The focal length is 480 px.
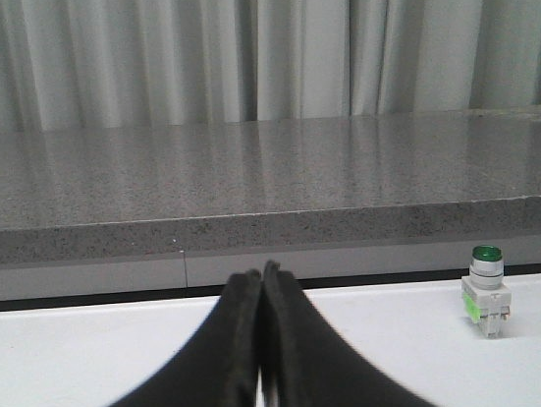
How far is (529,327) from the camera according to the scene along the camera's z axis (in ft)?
1.533

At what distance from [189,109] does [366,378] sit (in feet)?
3.544

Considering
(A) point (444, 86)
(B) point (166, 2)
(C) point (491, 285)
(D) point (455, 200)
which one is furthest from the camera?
(A) point (444, 86)

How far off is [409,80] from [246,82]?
1.275ft

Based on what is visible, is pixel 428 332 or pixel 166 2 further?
pixel 166 2

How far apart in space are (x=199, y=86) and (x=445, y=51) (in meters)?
0.577

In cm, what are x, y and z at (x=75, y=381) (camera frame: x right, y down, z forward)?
(-16.8, 15.3, 41.7)

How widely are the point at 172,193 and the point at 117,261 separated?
11.6cm

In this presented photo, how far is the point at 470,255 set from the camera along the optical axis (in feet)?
1.803

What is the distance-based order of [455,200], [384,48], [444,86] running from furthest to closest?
[444,86] > [384,48] > [455,200]

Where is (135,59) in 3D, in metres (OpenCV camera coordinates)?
(-0.307, -0.326, 1.081)

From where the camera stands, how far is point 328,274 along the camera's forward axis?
22.08 inches

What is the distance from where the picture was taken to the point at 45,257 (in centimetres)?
51.6

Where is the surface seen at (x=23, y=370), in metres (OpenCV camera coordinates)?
(-0.222, 0.149, 0.435)

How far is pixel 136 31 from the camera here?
1.063 meters

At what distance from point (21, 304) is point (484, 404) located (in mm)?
470

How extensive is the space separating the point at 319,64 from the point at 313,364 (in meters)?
1.064

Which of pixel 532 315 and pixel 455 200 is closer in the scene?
pixel 532 315

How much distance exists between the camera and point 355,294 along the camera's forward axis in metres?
0.540

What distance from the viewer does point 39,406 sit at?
390 millimetres

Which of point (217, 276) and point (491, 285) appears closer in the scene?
point (491, 285)

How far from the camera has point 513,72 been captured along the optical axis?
117.0cm

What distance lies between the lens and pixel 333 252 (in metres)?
0.539
